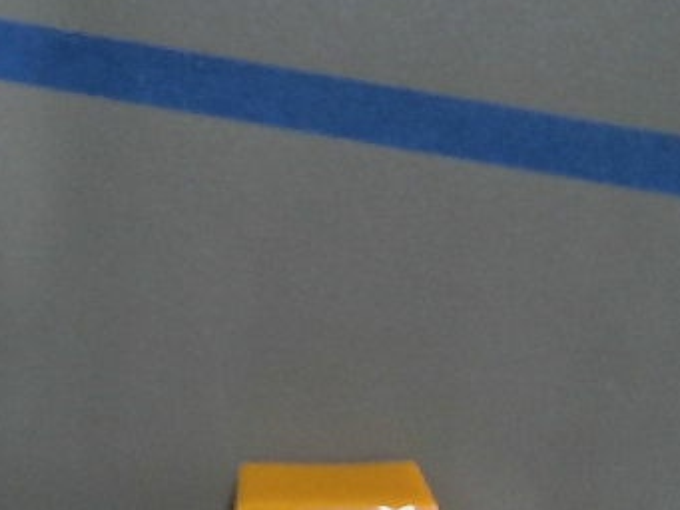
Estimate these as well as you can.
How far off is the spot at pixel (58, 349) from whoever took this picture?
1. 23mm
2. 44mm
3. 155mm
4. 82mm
3
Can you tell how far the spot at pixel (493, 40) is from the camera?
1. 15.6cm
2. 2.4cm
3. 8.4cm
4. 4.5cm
1
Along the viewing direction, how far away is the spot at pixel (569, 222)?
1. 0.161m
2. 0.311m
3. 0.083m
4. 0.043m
1
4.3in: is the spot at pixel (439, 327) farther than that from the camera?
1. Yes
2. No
1
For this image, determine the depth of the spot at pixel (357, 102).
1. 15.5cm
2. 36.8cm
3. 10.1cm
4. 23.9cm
1
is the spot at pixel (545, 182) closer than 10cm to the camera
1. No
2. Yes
1
